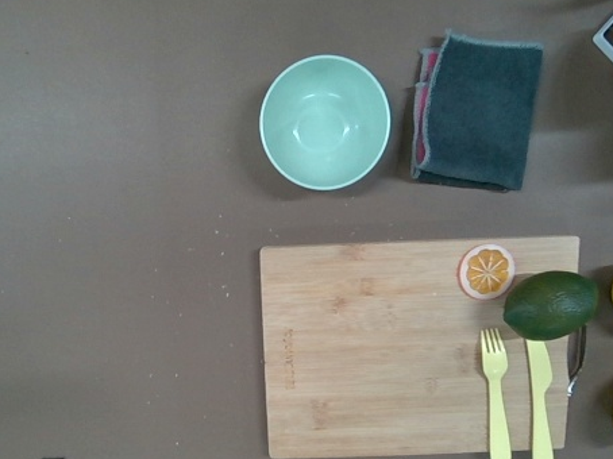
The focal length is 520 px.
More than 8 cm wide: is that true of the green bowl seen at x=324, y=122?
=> yes
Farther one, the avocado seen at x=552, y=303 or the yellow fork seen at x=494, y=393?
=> the yellow fork
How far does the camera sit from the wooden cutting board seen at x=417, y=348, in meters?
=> 0.558 m
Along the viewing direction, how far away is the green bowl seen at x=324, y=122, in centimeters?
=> 51.7 cm
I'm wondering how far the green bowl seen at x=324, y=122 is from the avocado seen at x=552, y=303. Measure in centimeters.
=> 27.7 cm
